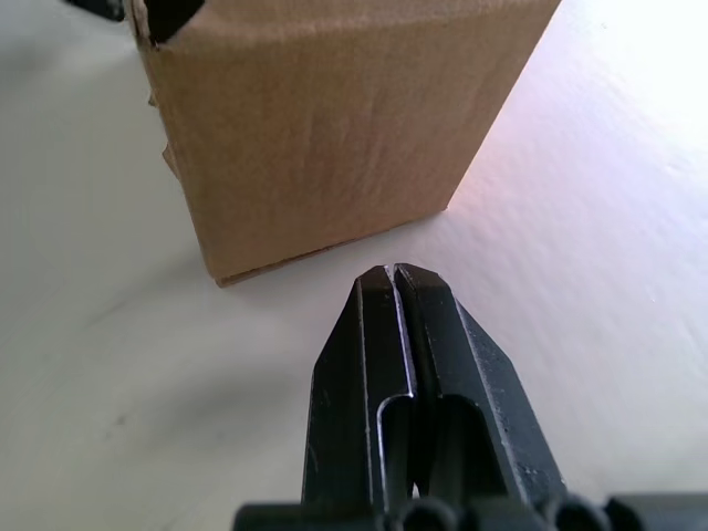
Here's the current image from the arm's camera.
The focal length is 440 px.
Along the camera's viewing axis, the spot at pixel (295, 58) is 66 mm out.
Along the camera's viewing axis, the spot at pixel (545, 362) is 120 mm out.
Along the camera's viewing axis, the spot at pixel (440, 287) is 80 mm out.
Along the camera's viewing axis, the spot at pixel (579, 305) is 129 mm out.
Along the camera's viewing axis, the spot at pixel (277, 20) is 62 mm out.
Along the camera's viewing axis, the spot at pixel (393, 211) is 124 mm out.
